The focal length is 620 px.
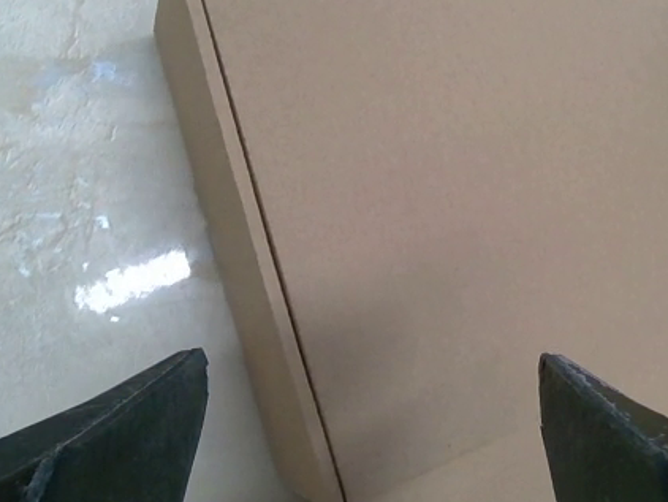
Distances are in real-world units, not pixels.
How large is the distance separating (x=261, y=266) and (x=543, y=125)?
0.407 ft

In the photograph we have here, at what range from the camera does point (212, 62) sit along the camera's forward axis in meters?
0.19

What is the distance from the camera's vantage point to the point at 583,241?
23.1cm

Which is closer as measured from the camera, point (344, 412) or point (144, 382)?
point (144, 382)

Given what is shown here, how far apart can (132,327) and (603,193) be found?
188mm

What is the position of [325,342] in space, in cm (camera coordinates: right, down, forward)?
(-0.2, 2.8, 19.1)

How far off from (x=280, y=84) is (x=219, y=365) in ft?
0.35

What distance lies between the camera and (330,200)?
0.20 metres

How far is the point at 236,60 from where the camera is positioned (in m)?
0.20

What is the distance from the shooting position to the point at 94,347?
8.86 inches

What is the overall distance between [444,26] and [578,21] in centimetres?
6.8

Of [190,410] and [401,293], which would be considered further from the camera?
[401,293]

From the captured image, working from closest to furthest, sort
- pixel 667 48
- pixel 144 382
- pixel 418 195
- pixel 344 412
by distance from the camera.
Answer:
pixel 144 382 → pixel 344 412 → pixel 418 195 → pixel 667 48

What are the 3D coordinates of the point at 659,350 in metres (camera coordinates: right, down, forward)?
(0.132, 0.041, 0.236)

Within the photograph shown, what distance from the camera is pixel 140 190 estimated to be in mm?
240

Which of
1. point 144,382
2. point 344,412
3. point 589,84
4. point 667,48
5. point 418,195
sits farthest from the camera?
point 667,48

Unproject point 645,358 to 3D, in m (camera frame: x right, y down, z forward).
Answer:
(0.124, 0.043, 0.233)

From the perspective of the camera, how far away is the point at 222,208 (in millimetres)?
215

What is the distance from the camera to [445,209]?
8.38 inches

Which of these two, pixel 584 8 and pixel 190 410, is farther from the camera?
pixel 584 8

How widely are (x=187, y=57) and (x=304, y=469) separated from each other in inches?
5.47

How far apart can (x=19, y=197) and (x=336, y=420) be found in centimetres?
13.5

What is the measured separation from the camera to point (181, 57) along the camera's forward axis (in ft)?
0.71
